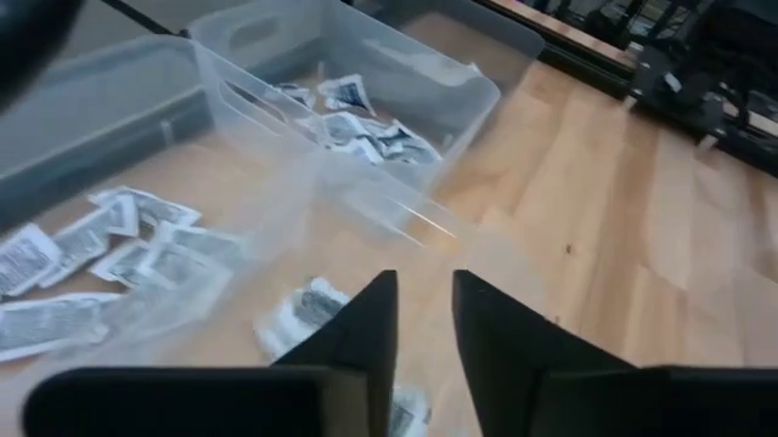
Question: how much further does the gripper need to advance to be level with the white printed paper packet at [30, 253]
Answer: 9.9 cm

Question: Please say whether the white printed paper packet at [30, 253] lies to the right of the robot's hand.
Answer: no

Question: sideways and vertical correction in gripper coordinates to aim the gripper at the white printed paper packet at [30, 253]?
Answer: left 20.9 cm, down 3.4 cm

